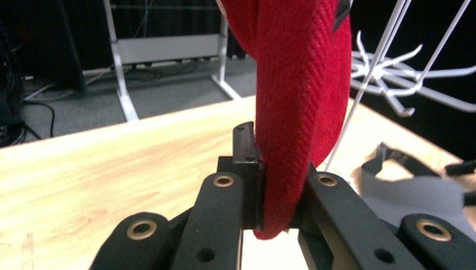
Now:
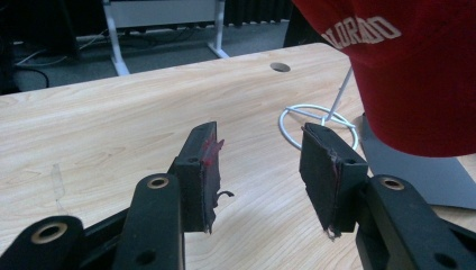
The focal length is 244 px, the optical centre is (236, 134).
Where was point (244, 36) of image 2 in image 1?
[247, 68]
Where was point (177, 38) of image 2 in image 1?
[182, 71]
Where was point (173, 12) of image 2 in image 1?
[177, 48]
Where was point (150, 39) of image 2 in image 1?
[156, 72]
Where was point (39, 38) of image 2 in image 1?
[49, 74]
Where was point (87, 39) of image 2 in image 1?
[94, 73]
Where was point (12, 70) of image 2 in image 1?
[21, 105]
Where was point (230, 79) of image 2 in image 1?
[224, 126]
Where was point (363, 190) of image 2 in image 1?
on the gripper
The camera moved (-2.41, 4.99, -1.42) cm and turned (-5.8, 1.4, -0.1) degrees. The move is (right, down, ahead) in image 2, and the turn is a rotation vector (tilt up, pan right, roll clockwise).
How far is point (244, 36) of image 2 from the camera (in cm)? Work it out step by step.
Match in image 1: (247, 68)
Lens distortion: small
With the camera's turn undone = (247, 68) rotated by (5.8, -1.4, 0.1) degrees = (241, 41)
Parallax in y = 41 − 36 = 5 px, too small to triangulate
Estimated depth ≈ 226.7 cm
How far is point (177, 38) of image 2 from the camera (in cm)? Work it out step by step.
Match in image 1: (182, 71)
Lens distortion: small
With the camera's turn undone = (182, 71) rotated by (5.8, -1.4, 0.1) degrees = (174, 43)
Parallax in y = 43 − 38 = 5 px, too small to triangulate
Estimated depth ≈ 204.1 cm
